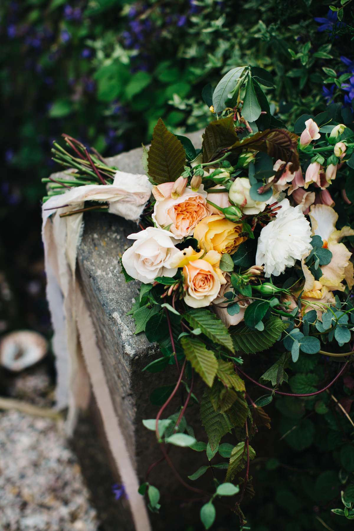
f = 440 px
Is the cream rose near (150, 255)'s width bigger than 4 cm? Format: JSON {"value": true}
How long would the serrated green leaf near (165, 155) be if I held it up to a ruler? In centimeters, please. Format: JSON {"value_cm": 8.2}
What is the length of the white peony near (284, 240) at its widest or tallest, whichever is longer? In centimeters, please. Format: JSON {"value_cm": 9.6}
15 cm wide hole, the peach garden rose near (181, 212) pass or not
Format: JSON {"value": true}
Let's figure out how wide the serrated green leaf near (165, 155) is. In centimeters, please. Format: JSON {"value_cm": 4.8}
